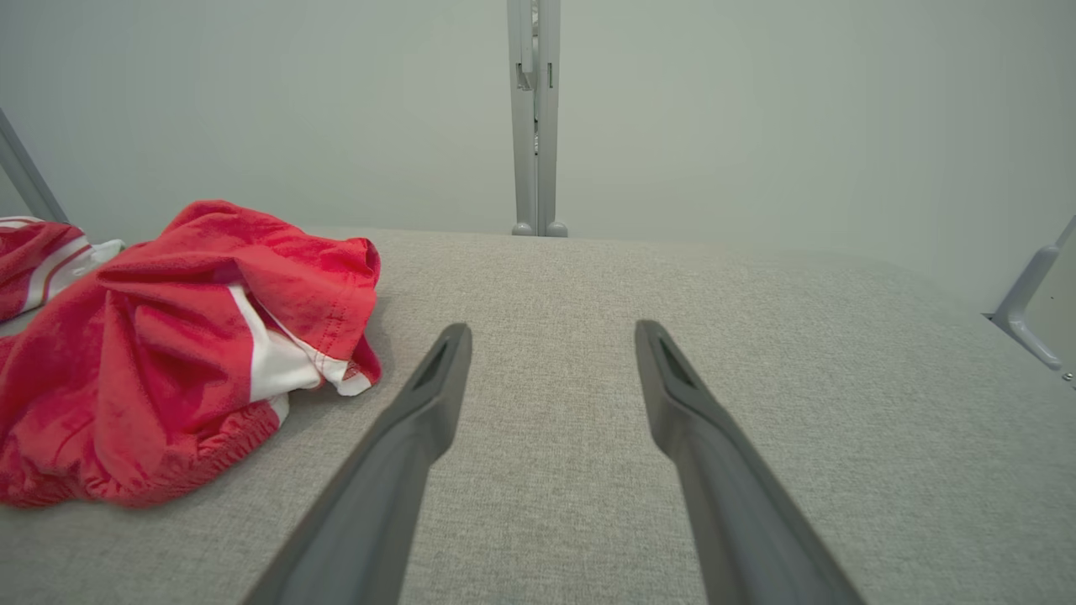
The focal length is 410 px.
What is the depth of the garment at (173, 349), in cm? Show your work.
Real span ≈ 11.8 cm
Opposite edges: (118, 256), (238, 460)
Span in the image = √((238 − 118)² + (460 − 256)²) = 237 px
Distance from the camera = focal length × real span / span in the image = 410 × 11.8 / 237 = 20.4 cm
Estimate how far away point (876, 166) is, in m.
0.638
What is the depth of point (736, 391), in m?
0.241
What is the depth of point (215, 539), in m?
0.173
